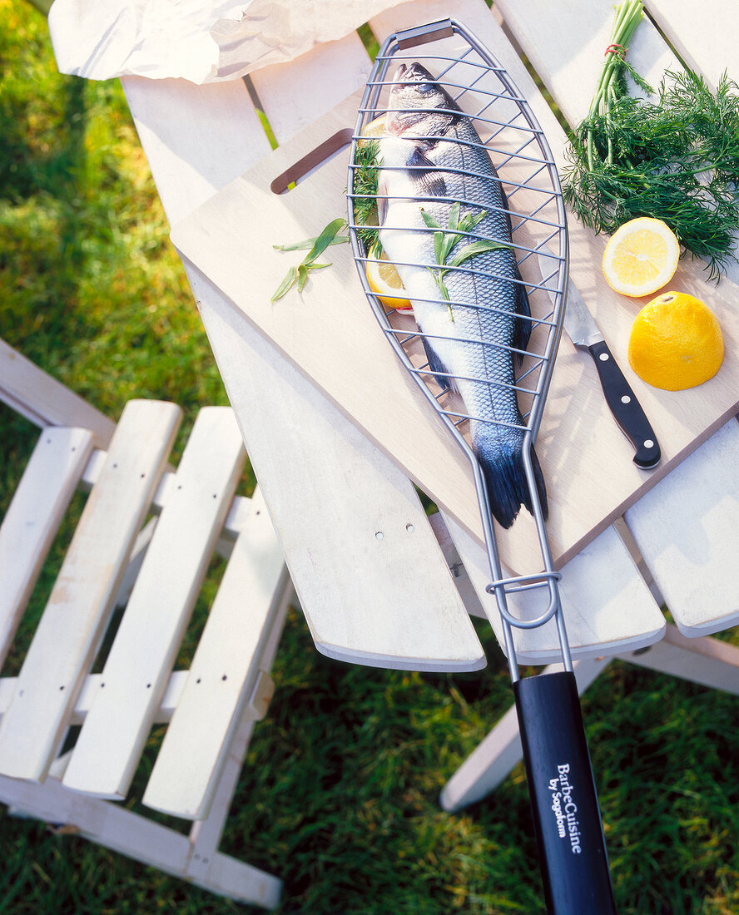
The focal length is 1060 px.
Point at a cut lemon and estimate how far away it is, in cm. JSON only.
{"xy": [676, 342], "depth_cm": 77.1}
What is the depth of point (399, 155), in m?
0.846
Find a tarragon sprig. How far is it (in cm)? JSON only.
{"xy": [453, 240], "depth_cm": 80.6}
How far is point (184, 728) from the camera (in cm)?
93.2
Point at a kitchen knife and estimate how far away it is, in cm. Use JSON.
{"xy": [610, 380], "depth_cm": 80.1}
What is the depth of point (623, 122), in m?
0.858
